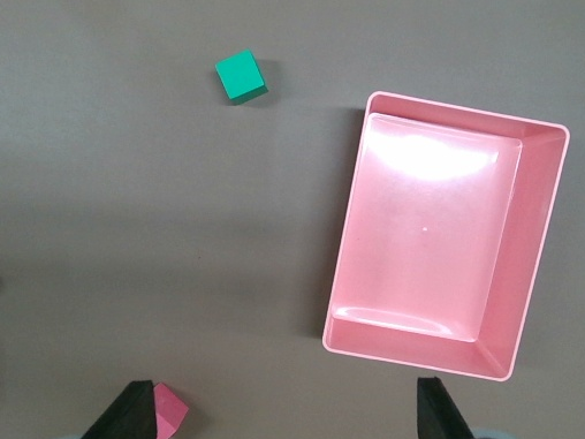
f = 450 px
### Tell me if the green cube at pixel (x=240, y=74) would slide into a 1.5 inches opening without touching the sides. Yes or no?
no

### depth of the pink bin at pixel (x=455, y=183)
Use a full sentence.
Seen from the camera, the pink bin at pixel (x=455, y=183) lies at a depth of 24.5 inches.

